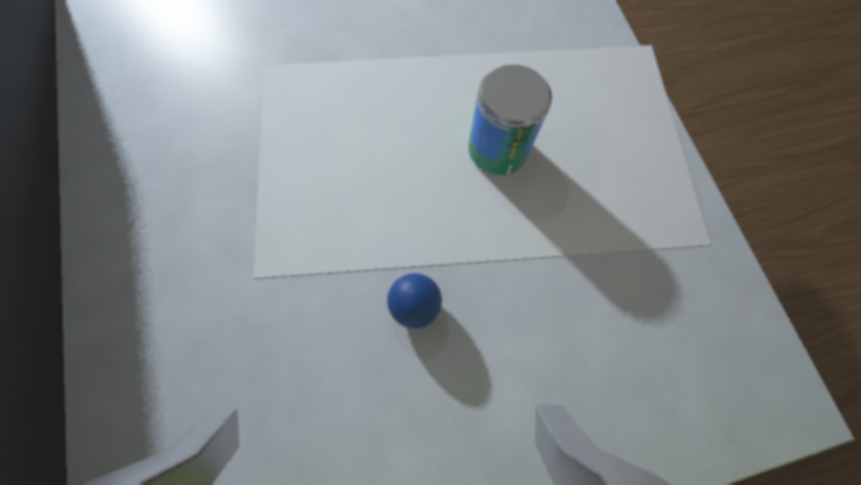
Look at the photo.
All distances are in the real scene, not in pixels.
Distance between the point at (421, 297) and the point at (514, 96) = 8.5 in
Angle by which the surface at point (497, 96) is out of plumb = 90°
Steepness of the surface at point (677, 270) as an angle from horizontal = 0°
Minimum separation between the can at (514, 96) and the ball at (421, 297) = 6.0 in
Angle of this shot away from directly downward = 19°
